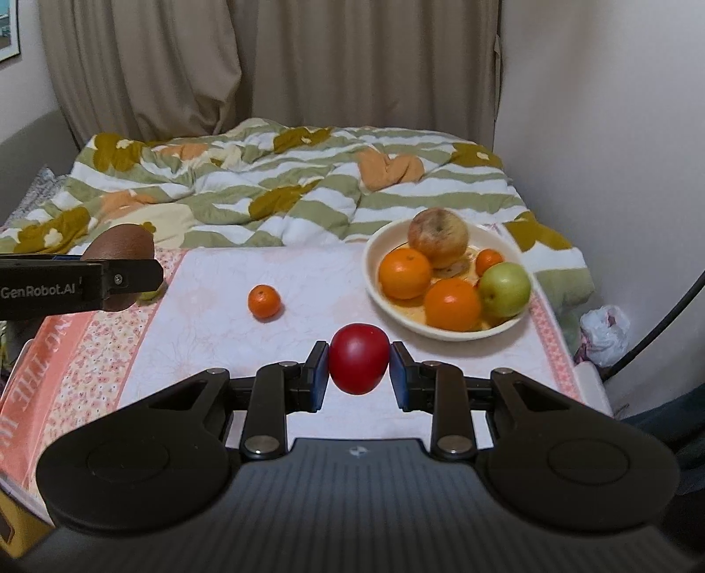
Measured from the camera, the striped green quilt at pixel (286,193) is 0.83 m away.
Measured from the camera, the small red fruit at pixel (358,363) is 0.13 m away.
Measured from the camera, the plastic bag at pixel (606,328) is 0.63 m away.
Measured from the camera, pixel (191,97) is 1.17 m away.
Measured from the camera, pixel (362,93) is 1.30 m away.
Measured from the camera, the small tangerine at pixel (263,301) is 0.34 m away.
